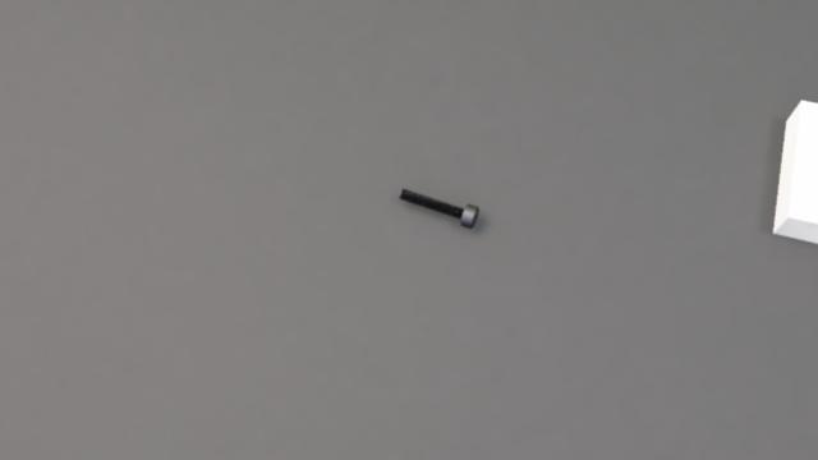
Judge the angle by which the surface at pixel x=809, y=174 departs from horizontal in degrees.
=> approx. 0°
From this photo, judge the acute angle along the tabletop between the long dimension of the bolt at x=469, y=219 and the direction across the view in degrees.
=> approx. 22°
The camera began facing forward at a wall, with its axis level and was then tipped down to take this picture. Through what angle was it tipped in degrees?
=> approx. 65°
